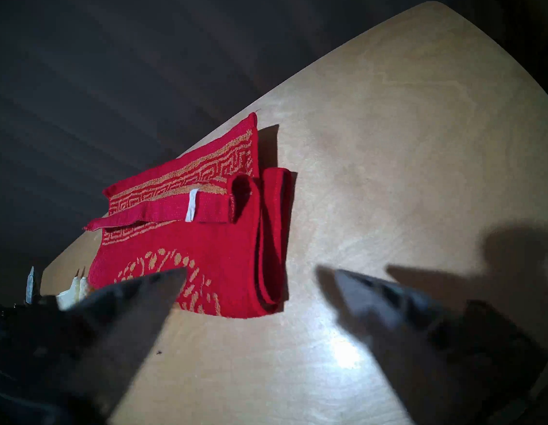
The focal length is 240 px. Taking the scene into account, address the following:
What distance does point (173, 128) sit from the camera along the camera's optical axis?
94.0 centimetres

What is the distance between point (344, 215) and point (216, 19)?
0.744m

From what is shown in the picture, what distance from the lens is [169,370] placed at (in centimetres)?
24.4

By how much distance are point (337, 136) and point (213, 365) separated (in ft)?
0.842

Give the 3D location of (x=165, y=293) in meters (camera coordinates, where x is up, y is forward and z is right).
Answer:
(-0.034, 0.093, -0.045)

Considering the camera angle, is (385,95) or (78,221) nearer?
(385,95)

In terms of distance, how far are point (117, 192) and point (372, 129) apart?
1.332ft

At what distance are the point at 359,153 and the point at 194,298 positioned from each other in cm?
21.1

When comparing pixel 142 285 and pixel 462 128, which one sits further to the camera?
pixel 462 128

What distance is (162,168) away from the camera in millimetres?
345

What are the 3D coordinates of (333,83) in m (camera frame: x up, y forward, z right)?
(0.145, 0.254, 0.068)

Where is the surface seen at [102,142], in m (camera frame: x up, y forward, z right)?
(0.295, 0.900, -0.732)

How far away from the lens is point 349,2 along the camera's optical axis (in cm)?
60.9

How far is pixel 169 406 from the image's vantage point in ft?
0.747

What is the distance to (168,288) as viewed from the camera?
95mm

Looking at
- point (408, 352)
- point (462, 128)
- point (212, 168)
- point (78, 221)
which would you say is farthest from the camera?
point (78, 221)

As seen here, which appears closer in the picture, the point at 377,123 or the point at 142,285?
the point at 142,285

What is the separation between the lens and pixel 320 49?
0.755 meters

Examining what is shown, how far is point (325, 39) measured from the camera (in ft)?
2.368

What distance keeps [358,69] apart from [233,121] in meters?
0.175

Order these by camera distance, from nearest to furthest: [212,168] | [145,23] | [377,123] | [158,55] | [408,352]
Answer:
[408,352], [377,123], [212,168], [145,23], [158,55]

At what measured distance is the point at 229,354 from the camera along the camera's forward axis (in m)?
0.214

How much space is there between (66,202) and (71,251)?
870mm
